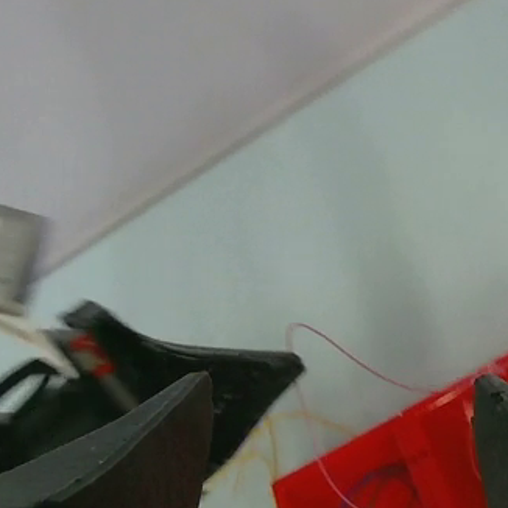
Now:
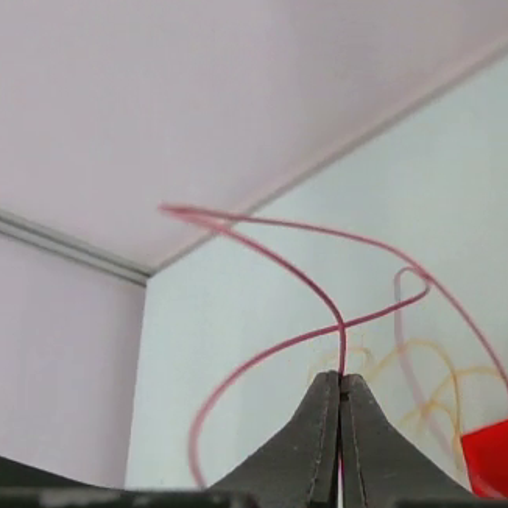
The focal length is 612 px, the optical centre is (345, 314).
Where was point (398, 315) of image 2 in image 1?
hidden
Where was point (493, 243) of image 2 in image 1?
[298, 288]
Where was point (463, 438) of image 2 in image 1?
[274, 485]
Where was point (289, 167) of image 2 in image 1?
[93, 220]
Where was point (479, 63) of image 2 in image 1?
[277, 116]
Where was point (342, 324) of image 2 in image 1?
hidden
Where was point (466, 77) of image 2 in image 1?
[267, 129]
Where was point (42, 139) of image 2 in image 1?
out of view
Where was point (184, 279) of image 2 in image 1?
out of view
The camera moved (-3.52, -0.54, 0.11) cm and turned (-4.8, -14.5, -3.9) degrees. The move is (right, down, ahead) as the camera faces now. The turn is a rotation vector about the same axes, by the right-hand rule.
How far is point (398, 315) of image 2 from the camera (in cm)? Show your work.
Same point in image 1: hidden, so can't triangulate
Estimated depth ~ 67.2 cm
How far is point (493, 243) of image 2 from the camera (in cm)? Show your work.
Same point in image 1: (298, 288)
Lens distortion: small
Without the rotation = (298, 288) rotated by (4.8, 14.5, 3.9) degrees = (458, 238)
Shift in x = 458 - 493 = -35 px
Pixels from centre = 458 - 345 = 113 px
Depth = (focal length * move right - pixels from centre * move ahead) / shift = (612 * (-3.52) - 113 * 0.11) / (-35) = (-2154.24 - 12.43) / (-35) = -2166.67 / (-35) = 61.9 cm
